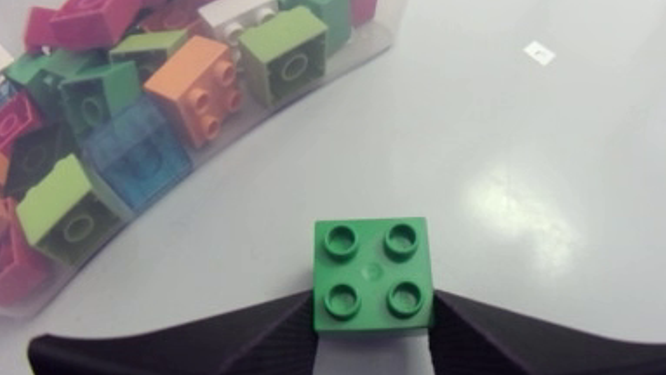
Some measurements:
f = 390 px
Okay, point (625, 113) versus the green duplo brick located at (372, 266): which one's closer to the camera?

The green duplo brick located at (372, 266)

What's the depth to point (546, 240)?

0.134m

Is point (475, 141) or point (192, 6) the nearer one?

Point (192, 6)

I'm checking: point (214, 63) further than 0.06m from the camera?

Yes

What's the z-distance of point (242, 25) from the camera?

0.110m

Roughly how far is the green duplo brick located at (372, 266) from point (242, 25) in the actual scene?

0.080m

